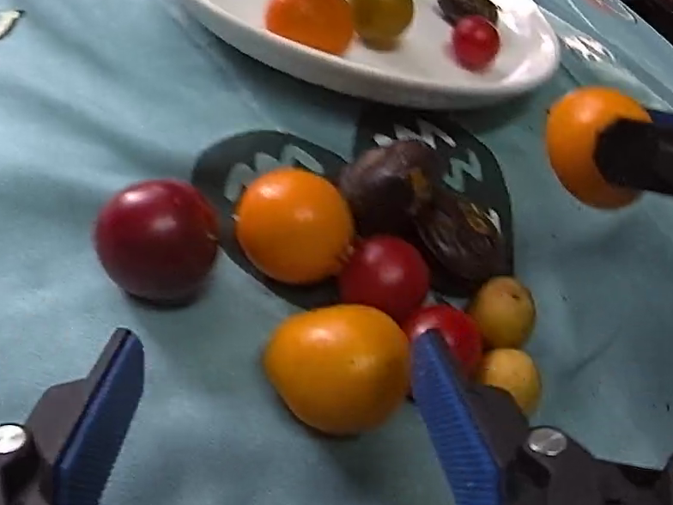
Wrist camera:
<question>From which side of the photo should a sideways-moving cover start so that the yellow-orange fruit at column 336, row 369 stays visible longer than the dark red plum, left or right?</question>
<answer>left</answer>
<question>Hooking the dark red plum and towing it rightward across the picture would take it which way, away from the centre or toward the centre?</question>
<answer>toward the centre</answer>
